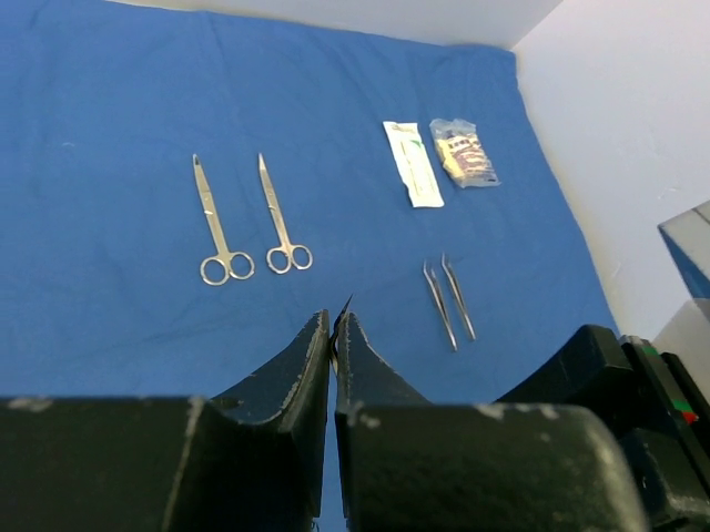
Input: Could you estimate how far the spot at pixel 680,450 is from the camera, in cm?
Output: 11.8
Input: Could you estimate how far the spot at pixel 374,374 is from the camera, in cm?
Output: 9.1
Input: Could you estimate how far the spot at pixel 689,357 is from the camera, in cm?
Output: 14.5
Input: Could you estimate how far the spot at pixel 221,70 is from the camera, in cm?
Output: 48.7
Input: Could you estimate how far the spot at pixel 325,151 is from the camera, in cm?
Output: 52.5
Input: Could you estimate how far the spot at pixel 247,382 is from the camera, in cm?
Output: 8.7
